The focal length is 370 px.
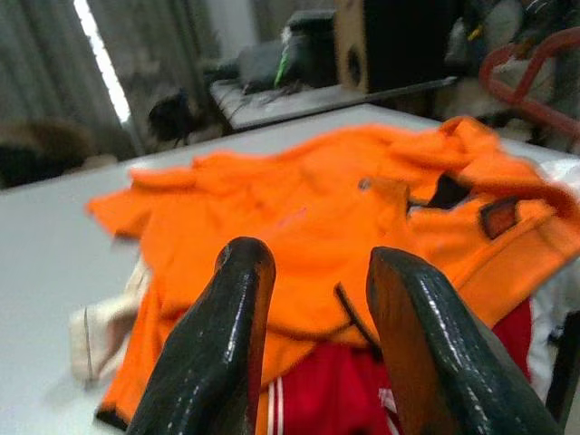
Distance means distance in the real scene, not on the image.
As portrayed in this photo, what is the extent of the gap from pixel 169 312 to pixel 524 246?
0.25 meters

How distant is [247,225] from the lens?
15.00 inches

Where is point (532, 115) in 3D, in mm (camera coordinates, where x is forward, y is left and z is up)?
(961, -630, 263)

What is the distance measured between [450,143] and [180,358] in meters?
0.40

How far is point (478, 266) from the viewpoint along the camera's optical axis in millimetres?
244

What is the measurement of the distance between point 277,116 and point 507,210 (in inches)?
30.96

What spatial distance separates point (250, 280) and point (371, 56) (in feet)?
3.40

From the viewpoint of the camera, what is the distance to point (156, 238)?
409 mm

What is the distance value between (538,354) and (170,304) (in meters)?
0.24

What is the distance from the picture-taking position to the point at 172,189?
1.760ft

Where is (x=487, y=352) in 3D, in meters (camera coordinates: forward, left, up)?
(0.062, -0.033, -0.023)

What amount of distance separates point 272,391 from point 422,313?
0.15 meters

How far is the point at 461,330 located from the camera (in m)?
0.06

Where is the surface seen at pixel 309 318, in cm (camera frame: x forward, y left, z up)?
(22.0, -1.0, -6.1)

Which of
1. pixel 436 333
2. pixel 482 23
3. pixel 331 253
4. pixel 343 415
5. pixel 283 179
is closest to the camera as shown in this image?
pixel 436 333

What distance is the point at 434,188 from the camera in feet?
1.09

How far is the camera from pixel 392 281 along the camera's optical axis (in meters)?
0.08

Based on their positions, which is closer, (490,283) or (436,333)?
(436,333)

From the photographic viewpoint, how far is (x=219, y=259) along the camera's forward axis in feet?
0.29

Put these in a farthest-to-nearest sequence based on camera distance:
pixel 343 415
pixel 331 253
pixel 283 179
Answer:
pixel 283 179 > pixel 331 253 > pixel 343 415

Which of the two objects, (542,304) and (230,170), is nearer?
(542,304)

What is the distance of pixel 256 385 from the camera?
69 millimetres

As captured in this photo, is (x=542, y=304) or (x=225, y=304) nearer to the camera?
(x=225, y=304)
